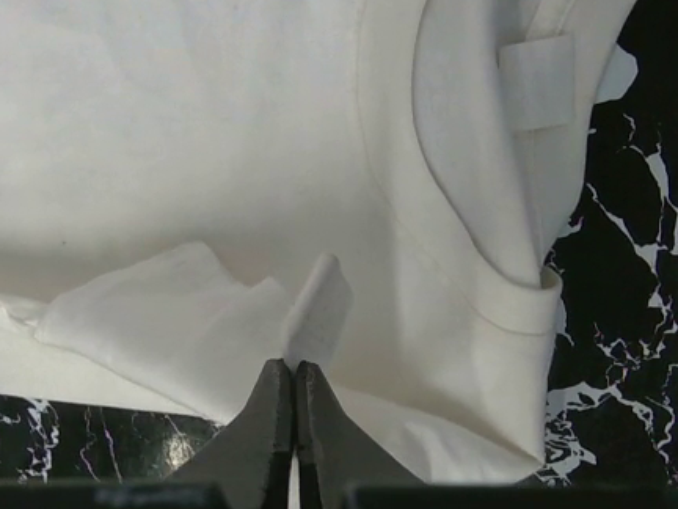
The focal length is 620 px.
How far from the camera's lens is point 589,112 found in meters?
0.228

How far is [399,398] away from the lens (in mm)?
292

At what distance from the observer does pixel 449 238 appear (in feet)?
0.837

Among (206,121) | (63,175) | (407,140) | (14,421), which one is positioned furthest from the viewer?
(14,421)

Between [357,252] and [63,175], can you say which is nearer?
[357,252]

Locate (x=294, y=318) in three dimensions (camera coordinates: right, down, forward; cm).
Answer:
(-1.1, 1.6, 15.1)

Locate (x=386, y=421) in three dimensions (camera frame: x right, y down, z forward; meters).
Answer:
(0.022, 0.076, 0.278)

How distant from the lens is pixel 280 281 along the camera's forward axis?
0.288 meters

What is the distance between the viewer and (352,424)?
0.101 metres

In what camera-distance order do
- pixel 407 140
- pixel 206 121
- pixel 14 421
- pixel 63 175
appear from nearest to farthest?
1. pixel 407 140
2. pixel 206 121
3. pixel 63 175
4. pixel 14 421

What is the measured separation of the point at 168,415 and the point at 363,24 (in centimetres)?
23.3

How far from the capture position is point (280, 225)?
0.277m

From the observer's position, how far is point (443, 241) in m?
0.257

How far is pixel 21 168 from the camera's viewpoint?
0.998 ft

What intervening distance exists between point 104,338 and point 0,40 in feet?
0.482

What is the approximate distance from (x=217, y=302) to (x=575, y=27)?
17.3 cm

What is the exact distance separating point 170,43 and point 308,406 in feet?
0.657

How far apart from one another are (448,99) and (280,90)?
0.068m

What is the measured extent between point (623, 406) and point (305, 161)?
0.564 feet

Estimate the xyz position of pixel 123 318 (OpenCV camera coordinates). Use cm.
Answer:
(-9.8, 2.9, 27.1)

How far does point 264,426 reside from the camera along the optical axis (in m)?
0.099

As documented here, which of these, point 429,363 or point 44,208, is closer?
point 429,363

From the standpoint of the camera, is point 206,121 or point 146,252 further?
point 146,252
